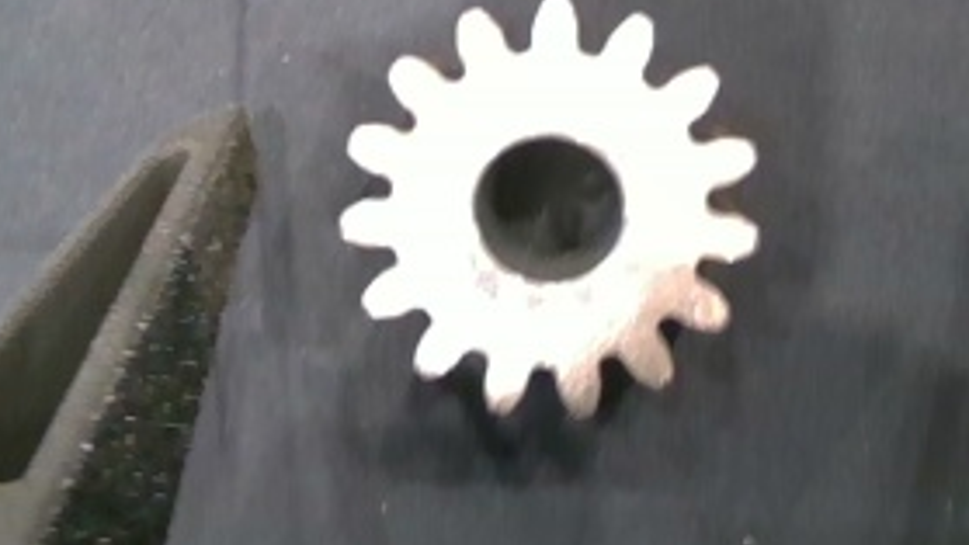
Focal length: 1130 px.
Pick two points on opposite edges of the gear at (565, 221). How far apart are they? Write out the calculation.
Physical size ≈ 3.9 cm
Edge pixels: (402, 59), (665, 321)
Apparent size = √((665 − 402)² + (321 − 59)²) = 371 px
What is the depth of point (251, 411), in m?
0.143
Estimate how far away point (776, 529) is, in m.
0.141
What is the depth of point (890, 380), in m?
0.139
